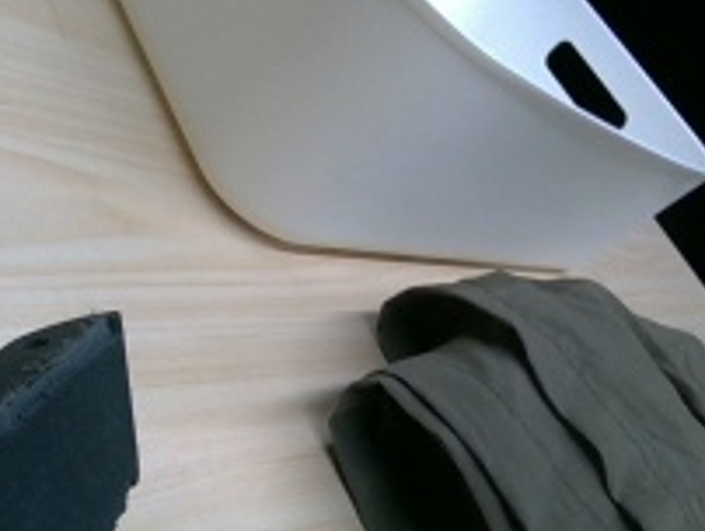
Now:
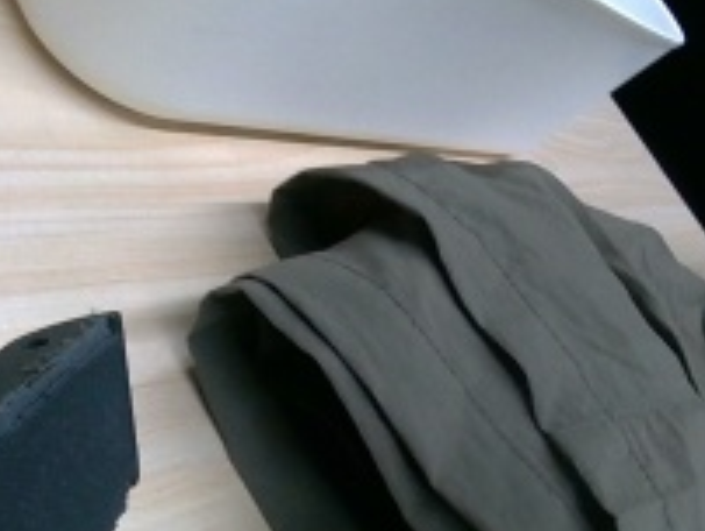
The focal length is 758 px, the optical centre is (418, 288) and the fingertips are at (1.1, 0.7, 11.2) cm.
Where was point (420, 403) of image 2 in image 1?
[519, 474]
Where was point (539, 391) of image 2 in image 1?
[610, 468]
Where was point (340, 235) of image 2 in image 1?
[438, 341]
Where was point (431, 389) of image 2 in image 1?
[527, 464]
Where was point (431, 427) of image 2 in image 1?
[528, 493]
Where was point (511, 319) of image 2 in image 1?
[585, 410]
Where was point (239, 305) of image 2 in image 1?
[373, 395]
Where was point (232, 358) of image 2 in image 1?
[360, 438]
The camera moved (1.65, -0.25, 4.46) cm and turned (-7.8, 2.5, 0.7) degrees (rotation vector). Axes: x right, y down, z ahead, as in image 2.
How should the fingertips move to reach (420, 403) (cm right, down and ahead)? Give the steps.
Same point in image 1: (519, 474)
Lens distortion: small
Corrected for the turn = (519, 474) rotated by (7.8, -2.5, -0.7) degrees = (485, 366)
Parallax in x = 485 − 420 = 65 px
Pixels from centre = 485 − 418 = 67 px
Depth = (focal length × move right − pixels from centre × move ahead) ÷ parallax = (758 × 1.65 − 67 × 4.46) ÷ 65 = (1250.7 − 298.82) ÷ 65 = 951.88 ÷ 65 = 14.6 cm
Right of the camera = (x − centre x) × depth ÷ focal length = (420 − 418) × 14.6 ÷ 758 = 0.0 cm
Down from the camera = (y − centre y) × depth ÷ focal length = (403 − 288) × 14.6 ÷ 758 = 2.2 cm
From the fingertips = (right, down, depth) − fingertips = (0.0, 2.2, 14.6) − (1.1, 0.7, 11.2) = (-1.1, 1.5, 3.4) cm
Would closing now pinch that exact spot? no
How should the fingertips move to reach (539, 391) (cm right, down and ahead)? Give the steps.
Same point in image 1: (610, 468)
Lens distortion: small
Corrected for the turn = (610, 468) rotated by (7.8, -2.5, -0.7) degrees = (573, 358)
Parallax in x = 573 − 539 = 34 px
Pixels from centre = 573 − 418 = 155 px
Depth = (focal length × move right − pixels from centre × move ahead) ÷ parallax = (758 × 1.65 − 155 × 4.46) ÷ 34 = (1250.7 − 691.3) ÷ 34 = 559.4 ÷ 34 = 16.5 cm
Right of the camera = (x − centre x) × depth ÷ focal length = (539 − 418) × 16.5 ÷ 758 = 2.6 cm
Down from the camera = (y − centre y) × depth ÷ focal length = (391 − 288) × 16.5 ÷ 758 = 2.2 cm
From the fingertips = (right, down, depth) − fingertips = (2.6, 2.2, 16.5) − (1.1, 0.7, 11.2) = (1.5, 1.5, 5.3) cm
Would closing now pinch that exact spot? no
